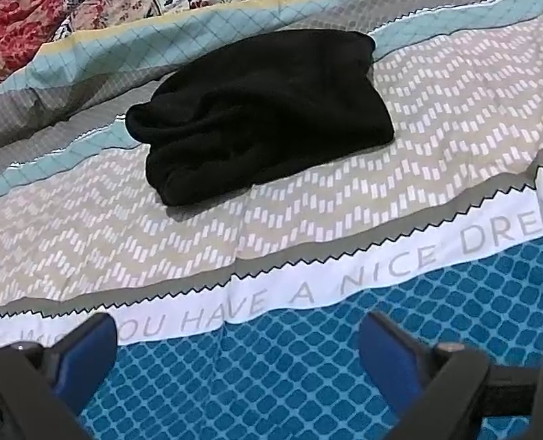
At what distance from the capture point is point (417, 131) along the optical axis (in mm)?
404

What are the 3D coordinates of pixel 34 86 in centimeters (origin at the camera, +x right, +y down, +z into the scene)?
(-42.0, -23.8, 82.6)

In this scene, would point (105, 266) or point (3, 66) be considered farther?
point (3, 66)

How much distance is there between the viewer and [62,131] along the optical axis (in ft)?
2.607

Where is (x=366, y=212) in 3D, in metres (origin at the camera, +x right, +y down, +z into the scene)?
(0.067, -0.005, 0.357)

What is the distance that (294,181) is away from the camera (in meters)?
0.428

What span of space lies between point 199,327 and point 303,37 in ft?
1.019

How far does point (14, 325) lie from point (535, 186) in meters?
0.410

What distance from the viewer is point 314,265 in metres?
0.333

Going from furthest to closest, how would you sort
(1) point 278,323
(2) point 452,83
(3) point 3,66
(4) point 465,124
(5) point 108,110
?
(3) point 3,66, (5) point 108,110, (2) point 452,83, (4) point 465,124, (1) point 278,323

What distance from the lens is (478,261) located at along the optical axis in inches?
10.82

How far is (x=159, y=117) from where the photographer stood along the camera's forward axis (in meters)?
0.458

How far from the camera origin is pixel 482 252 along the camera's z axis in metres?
0.276

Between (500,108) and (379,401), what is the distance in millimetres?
255

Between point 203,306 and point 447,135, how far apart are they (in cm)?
22.2

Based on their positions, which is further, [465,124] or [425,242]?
[465,124]

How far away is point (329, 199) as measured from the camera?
38.7cm

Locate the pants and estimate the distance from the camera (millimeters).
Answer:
(261, 114), 431 millimeters

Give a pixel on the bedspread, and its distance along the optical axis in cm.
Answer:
(385, 199), 35.8 cm
